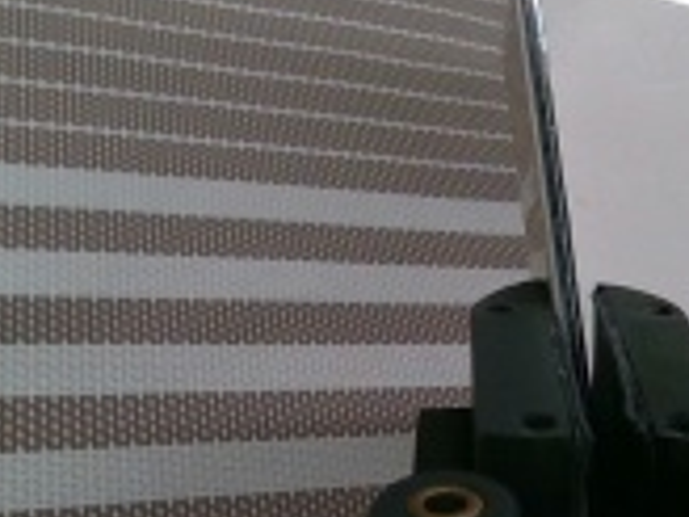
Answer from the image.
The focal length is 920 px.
I want to know how far the surface at 228,409 is from the surface at 657,182. In cm, please. Tell me briefly.
Going straight from the surface at 228,409 to the surface at 657,182 covers 9.9 centimetres.
Looking at this photo, what's the depth of the surface at 657,182 in cm? Tell me briefly.
The distance from the camera to the surface at 657,182 is 14.7 centimetres.
Where along the depth axis is the surface at 443,216, counting from the camera in cm? Tell me briefly.
In this image, the depth of the surface at 443,216 is roughly 24.4 centimetres.
